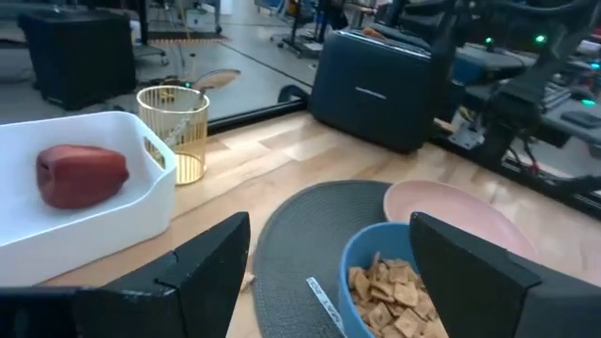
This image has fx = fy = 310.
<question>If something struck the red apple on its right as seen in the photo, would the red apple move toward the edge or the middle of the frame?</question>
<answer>The edge</answer>
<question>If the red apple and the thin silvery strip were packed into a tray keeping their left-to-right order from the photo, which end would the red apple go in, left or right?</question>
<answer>Left</answer>
